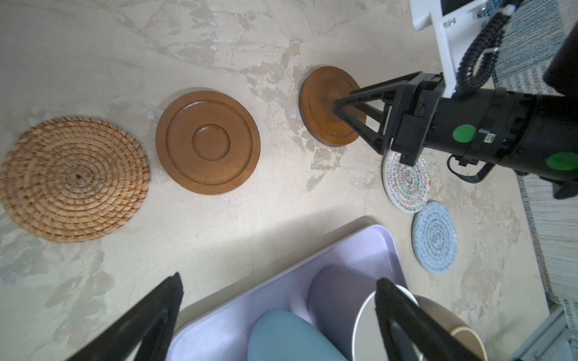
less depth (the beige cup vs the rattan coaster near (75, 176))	The rattan coaster.
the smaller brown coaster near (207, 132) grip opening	10.7 cm.
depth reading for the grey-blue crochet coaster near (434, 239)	33.3 cm.
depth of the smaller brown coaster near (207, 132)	22.6 cm.
